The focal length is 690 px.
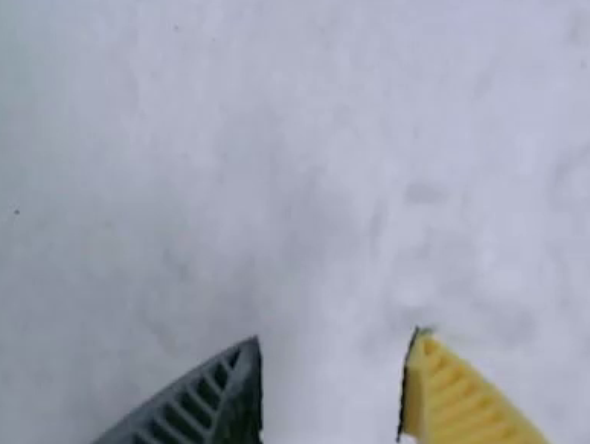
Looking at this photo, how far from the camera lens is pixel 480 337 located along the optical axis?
0.163 meters

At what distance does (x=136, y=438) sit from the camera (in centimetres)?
10.3

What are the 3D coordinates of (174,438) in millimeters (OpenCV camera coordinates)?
(-18, 32, 103)

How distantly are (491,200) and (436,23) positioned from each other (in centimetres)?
4.5

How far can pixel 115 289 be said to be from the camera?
16.7cm

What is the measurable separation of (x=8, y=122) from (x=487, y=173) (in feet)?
0.389

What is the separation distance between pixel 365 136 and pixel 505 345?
59 mm

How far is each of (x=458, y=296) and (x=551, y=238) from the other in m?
0.026

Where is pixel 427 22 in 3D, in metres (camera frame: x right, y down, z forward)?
(0.032, -0.049, 0.171)

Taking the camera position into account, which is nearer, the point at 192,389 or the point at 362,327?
the point at 192,389

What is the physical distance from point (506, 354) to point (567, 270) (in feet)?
0.080

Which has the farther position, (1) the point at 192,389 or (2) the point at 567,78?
(2) the point at 567,78

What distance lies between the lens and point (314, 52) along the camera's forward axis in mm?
171

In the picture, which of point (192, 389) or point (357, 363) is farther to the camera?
point (357, 363)

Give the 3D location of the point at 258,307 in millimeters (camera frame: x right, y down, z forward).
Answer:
(-9, 20, 165)

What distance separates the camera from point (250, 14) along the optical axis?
174 mm

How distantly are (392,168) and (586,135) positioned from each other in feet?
0.152

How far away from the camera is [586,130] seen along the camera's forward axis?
0.167 m

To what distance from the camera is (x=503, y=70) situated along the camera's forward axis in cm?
16.9

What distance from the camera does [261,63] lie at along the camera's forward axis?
0.563ft

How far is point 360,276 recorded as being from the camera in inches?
6.48
